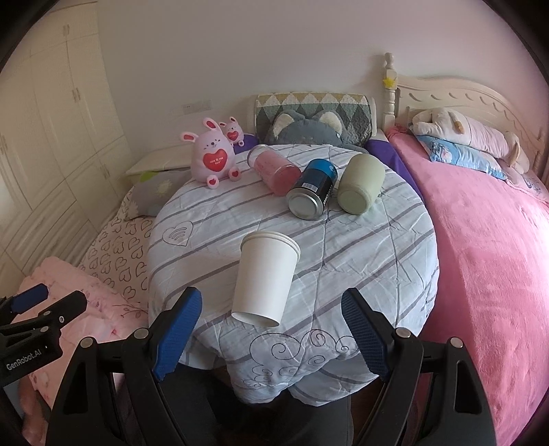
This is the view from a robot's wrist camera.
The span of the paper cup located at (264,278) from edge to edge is 0.06 meters.
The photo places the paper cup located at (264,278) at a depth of 0.21 meters.
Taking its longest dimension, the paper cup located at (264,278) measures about 0.11 meters.
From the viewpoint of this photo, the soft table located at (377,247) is 0.28 meters away.
